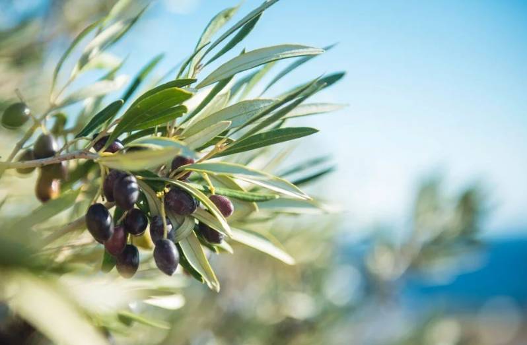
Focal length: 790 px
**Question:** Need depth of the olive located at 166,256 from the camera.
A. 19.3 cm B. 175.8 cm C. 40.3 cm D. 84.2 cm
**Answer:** C.

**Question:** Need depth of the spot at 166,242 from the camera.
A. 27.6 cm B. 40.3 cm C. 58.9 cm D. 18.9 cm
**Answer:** B.

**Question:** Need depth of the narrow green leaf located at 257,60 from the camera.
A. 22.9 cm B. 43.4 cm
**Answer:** B.

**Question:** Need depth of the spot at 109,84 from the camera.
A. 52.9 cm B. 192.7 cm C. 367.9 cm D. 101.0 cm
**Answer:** A.

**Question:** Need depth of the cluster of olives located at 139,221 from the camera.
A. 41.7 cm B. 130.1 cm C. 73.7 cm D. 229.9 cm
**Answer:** A.

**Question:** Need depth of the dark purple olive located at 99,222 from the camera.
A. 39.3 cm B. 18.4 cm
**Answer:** A.

